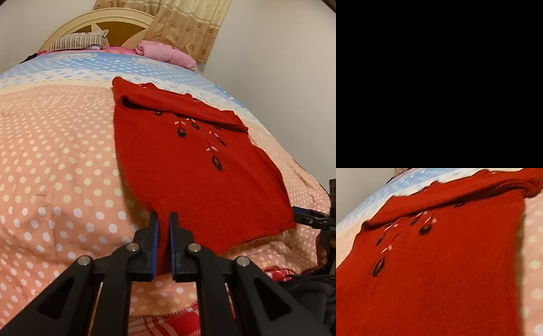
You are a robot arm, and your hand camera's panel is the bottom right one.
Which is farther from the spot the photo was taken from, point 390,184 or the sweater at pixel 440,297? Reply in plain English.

Of point 390,184 and the sweater at pixel 440,297, the more remote from the camera is point 390,184.

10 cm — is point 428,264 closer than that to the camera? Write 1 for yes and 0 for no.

0

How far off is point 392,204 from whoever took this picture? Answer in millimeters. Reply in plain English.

The depth of point 392,204 is 485 mm.

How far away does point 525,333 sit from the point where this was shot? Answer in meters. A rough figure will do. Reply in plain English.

Relative to the camera, point 525,333 sits at a depth of 0.12 m.

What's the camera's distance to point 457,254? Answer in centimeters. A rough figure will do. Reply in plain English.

Along the camera's viewing axis, point 457,254 is 20 cm out.

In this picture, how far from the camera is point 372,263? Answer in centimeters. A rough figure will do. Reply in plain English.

The estimated depth of point 372,263 from the camera is 29 cm.

